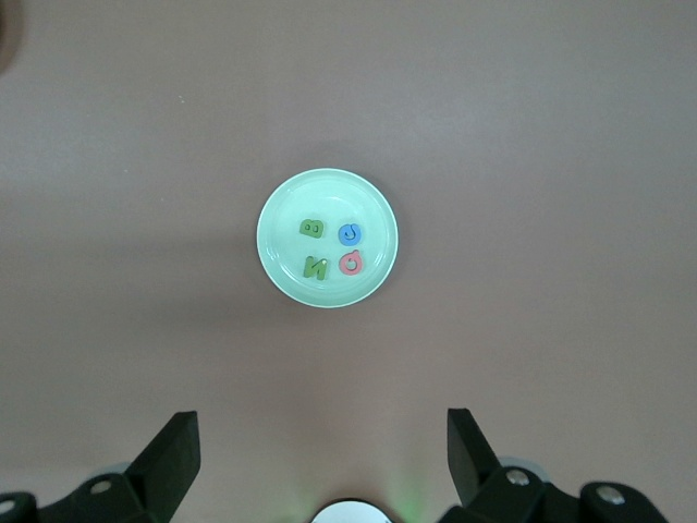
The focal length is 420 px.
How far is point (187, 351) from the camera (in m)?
0.657
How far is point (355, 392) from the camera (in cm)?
66.6
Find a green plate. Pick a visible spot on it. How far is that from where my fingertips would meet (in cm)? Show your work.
Where the fingertips would meet: at (323, 416), depth: about 16.4 cm
Green plate: at (328, 240), depth: about 61.3 cm
Forward = object depth - fingertip depth = 61.3 - 16.4 = 44.9 cm
Right of the fingertips: about -2.2 cm
Down from the fingertips: about -9.3 cm
Total distance = sqrt(forward^2 + right^2 + down^2) = sqrt(44.9^2 + (-2.2)^2 + (-9.3)^2) = 45.9 cm
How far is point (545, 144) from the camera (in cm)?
58.0
